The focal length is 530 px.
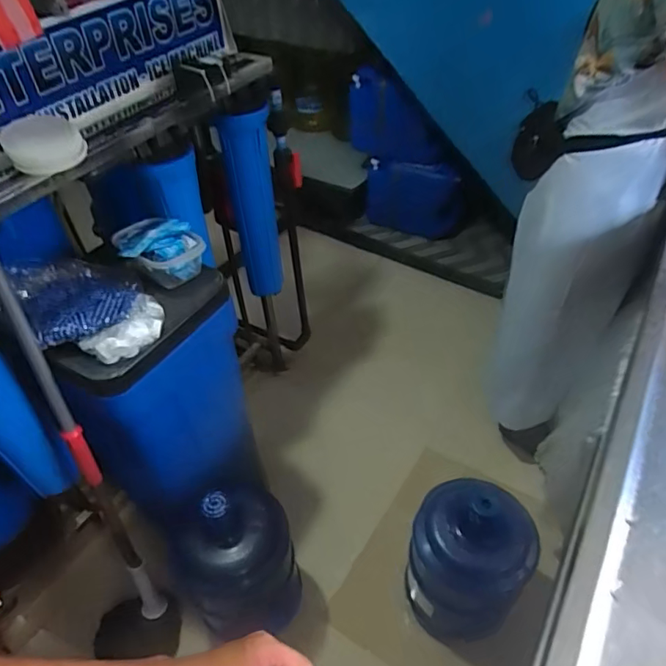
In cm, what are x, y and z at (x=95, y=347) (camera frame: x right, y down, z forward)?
(-38.6, 2.6, 85.9)

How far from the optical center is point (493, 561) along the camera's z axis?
1.02m

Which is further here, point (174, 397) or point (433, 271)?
point (433, 271)

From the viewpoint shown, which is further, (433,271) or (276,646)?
(433,271)

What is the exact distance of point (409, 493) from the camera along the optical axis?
1592 millimetres

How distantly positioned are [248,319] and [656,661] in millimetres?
1531

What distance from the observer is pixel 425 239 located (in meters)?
2.40

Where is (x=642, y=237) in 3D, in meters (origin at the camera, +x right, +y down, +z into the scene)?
(0.638, -0.193, 1.094)

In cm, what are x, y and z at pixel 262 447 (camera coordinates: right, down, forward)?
(-22.6, 37.0, 167.0)

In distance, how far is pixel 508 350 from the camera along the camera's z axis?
4.830ft

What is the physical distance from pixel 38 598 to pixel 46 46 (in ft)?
4.24

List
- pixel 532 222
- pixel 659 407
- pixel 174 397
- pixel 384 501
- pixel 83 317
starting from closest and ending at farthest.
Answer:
1. pixel 659 407
2. pixel 83 317
3. pixel 174 397
4. pixel 532 222
5. pixel 384 501

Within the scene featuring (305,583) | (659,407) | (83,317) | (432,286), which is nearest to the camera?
(659,407)

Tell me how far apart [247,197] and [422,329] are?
0.88 meters

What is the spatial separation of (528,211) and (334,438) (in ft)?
2.91

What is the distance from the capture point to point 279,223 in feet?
8.38

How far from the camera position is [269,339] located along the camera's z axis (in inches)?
72.36

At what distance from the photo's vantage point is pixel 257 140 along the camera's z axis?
116.4cm

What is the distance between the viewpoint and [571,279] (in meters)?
1.18

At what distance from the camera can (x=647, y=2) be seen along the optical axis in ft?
2.74

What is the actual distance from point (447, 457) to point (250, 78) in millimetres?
1160

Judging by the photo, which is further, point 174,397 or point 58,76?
point 174,397

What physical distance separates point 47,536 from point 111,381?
27.01 inches
